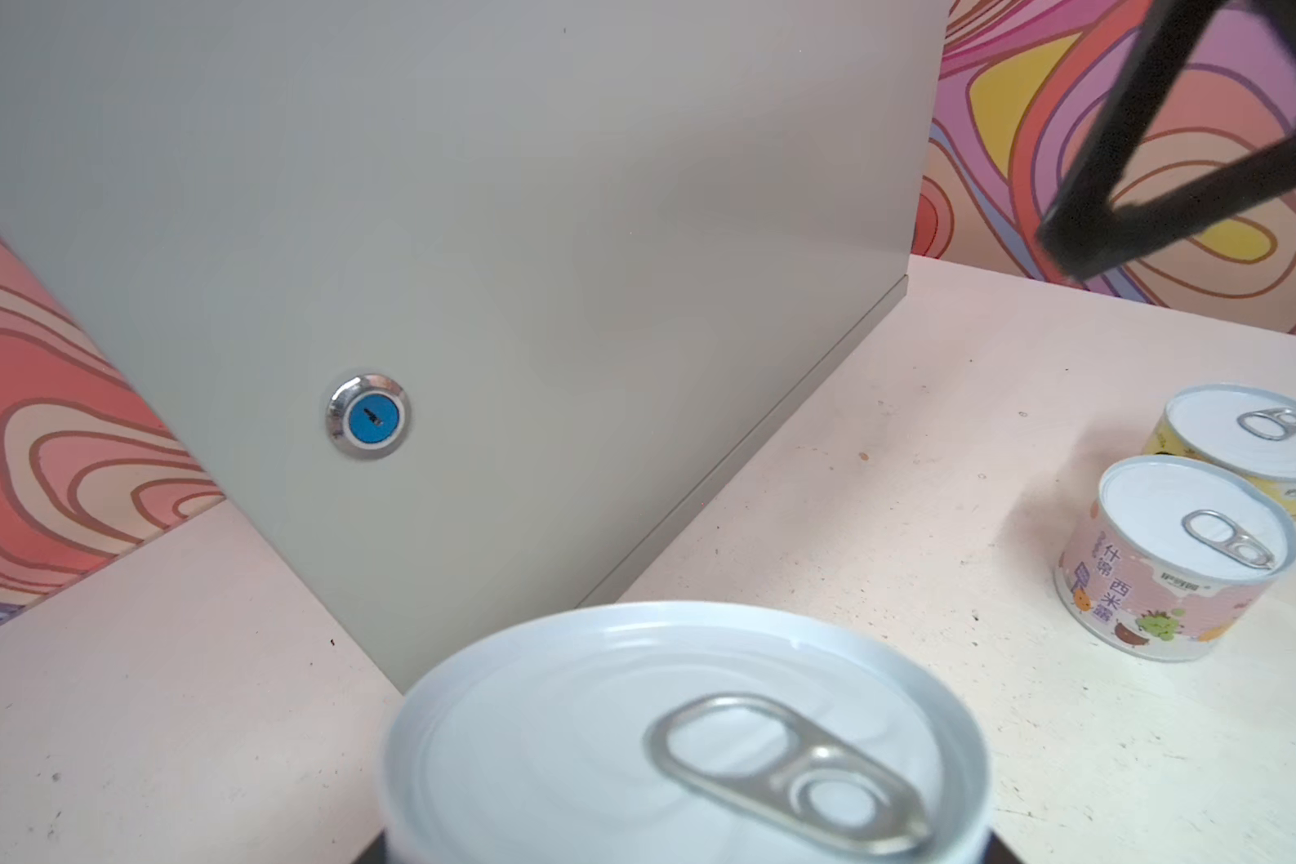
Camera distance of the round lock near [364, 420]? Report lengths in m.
0.177 m
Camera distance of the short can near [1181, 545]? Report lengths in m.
0.245 m
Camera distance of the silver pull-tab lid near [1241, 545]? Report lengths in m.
0.242 m
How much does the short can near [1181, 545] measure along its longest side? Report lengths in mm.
96 mm
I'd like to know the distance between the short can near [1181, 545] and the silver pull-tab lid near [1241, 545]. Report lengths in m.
0.024 m
